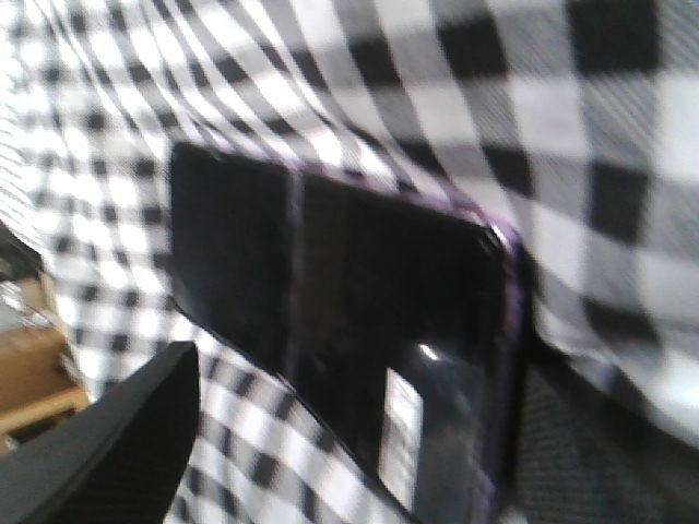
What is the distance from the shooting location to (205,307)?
0.680 feet

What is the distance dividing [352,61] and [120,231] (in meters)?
0.171

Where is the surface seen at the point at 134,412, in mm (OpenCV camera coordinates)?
(-34, 26, 85)

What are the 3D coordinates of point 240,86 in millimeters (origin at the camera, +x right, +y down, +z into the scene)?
(-28, -40, 136)

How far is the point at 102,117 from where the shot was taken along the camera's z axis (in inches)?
8.74

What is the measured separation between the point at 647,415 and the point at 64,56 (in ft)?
0.790

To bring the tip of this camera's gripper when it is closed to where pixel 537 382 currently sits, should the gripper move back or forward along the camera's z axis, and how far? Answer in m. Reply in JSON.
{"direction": "back", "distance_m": 0.020}

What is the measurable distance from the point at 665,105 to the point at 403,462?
0.096 m

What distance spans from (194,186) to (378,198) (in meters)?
0.100

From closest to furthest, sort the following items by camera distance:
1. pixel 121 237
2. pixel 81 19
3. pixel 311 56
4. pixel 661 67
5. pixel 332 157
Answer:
pixel 661 67 → pixel 311 56 → pixel 332 157 → pixel 81 19 → pixel 121 237

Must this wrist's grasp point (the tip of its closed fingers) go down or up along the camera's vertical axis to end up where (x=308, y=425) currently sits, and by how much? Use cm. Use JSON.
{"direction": "down", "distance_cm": 2.6}

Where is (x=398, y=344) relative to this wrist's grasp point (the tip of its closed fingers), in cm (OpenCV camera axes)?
(1.0, -0.8, 0.2)

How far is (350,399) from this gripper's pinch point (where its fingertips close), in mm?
23

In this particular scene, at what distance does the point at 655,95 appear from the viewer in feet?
0.213

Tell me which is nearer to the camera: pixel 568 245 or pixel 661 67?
pixel 661 67

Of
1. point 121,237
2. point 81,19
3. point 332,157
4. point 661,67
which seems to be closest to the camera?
point 661,67

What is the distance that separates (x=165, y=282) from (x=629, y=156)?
0.200 meters

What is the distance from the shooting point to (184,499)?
0.215 metres

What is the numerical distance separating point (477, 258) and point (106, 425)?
68 mm

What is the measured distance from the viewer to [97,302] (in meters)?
0.242

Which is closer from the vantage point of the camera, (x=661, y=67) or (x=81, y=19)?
(x=661, y=67)

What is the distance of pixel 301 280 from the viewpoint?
0.152m

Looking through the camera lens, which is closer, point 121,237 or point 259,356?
point 259,356

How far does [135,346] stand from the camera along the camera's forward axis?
0.233m

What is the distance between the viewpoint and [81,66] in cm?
21.9

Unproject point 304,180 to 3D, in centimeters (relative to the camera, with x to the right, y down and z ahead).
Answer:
(-1.3, -1.7, 14.3)

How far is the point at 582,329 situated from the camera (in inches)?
3.59
